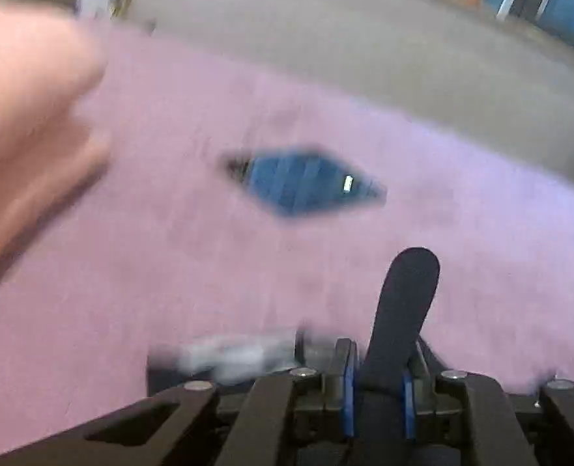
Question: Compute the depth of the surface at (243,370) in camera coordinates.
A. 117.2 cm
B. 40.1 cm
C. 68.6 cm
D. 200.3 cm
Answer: B

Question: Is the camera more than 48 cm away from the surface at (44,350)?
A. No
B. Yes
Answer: A

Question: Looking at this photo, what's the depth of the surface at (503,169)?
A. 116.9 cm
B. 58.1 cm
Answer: A

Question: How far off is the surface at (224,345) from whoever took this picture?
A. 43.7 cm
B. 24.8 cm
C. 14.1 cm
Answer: A

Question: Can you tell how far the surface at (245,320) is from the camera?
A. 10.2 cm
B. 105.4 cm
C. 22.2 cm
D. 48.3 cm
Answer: D

